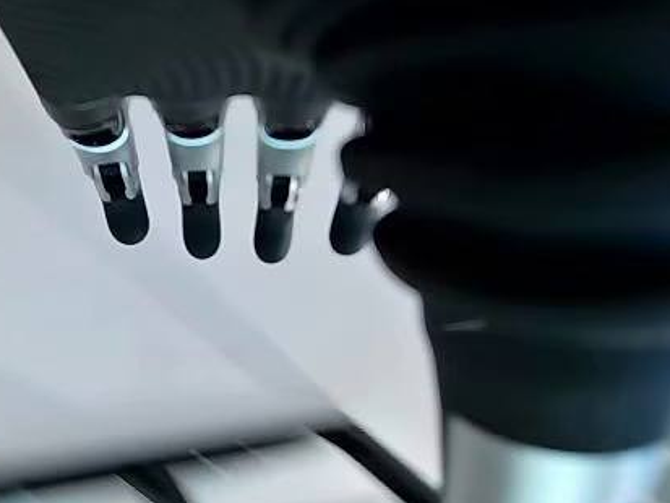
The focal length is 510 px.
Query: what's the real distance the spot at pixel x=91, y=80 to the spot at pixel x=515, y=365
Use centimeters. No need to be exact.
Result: Around 7 cm
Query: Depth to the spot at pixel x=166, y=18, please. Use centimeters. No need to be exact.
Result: Around 6 cm
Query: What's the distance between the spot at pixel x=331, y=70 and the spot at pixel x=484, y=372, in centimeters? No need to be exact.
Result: Around 4 cm
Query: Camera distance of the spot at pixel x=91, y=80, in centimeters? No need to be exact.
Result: Around 8 cm
